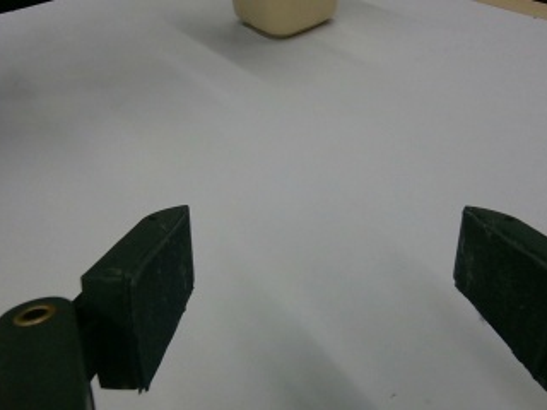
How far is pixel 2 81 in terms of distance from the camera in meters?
0.322

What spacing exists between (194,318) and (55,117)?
0.673ft

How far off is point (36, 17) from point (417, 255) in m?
0.472

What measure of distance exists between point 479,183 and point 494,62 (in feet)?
0.484

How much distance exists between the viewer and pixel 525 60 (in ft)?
0.925

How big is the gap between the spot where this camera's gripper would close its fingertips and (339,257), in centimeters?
6.6

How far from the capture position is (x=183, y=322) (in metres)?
0.158

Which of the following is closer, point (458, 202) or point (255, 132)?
point (458, 202)

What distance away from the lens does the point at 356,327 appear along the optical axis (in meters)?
0.149

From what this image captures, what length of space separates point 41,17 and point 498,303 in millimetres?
509

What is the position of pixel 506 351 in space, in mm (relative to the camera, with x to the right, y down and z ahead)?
(89, 56, 137)

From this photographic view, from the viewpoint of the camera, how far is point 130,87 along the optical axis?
0.299 meters

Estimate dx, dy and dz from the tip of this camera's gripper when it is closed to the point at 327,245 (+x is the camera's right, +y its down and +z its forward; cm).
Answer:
(1.2, 1.3, 6.7)

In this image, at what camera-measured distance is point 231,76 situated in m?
0.300

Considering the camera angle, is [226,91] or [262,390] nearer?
[262,390]

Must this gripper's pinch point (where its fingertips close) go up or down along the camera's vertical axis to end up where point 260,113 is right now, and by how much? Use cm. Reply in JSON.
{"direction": "up", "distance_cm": 7.0}

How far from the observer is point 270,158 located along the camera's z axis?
22.6 cm

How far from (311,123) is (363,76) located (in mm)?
74

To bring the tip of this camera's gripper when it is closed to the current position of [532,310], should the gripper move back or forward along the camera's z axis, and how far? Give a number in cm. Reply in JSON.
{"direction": "back", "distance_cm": 4.3}

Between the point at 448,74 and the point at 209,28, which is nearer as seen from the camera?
the point at 448,74

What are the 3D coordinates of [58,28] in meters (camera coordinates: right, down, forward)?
(-0.222, -0.184, 0.394)

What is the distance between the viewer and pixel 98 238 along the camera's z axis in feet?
0.636

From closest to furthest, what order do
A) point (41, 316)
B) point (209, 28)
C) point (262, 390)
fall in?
1. point (41, 316)
2. point (262, 390)
3. point (209, 28)

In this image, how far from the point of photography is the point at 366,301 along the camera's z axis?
157 mm

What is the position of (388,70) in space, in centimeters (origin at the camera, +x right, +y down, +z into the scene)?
(9.1, -10.6, 28.7)

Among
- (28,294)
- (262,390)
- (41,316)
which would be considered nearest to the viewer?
(41,316)

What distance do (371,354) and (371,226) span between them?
64 millimetres
